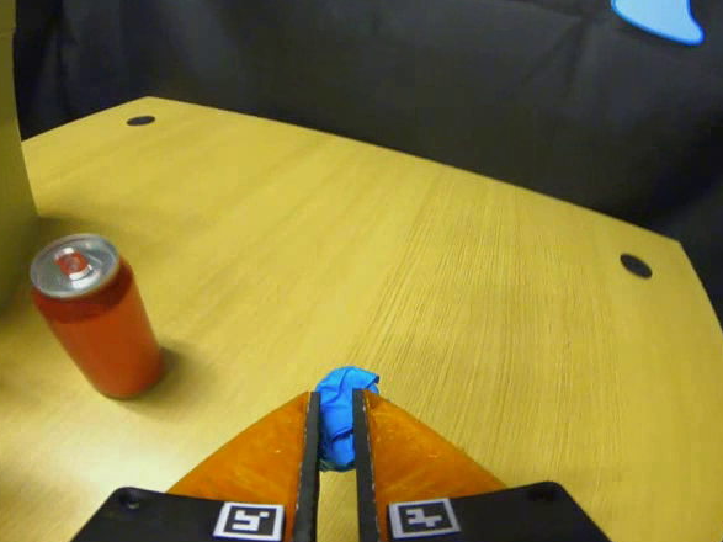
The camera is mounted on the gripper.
The camera sees the blue crumpled paper near [344, 392] at a depth of 0.152 m.
The depth gap between pixel [329, 314] and the farther pixel [224, 126] is 0.316 m.
The depth at the wooden desktop near [484, 264] is 0.392 m.
